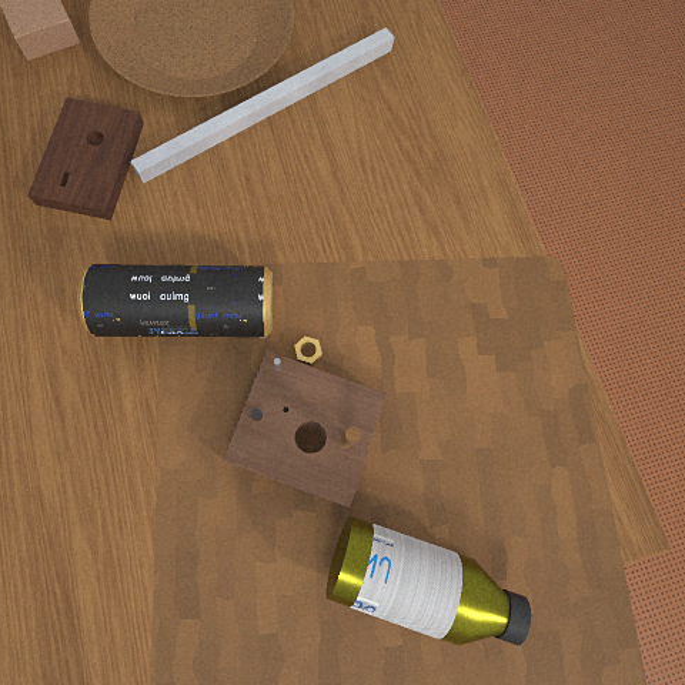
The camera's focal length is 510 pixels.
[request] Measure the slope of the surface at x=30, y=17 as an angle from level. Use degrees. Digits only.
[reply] 0
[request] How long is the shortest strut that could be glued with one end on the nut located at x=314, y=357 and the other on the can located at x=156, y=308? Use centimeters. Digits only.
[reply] 2.1
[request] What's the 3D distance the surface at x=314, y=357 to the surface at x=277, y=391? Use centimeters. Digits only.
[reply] 4.2
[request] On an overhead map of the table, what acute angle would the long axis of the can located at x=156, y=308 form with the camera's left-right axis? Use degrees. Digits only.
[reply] 2
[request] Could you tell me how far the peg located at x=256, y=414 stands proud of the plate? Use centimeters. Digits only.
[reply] 0.6
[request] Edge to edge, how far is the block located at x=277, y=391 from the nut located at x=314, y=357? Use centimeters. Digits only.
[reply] 0.5
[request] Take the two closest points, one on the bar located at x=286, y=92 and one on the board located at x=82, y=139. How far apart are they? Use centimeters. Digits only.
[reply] 0.7
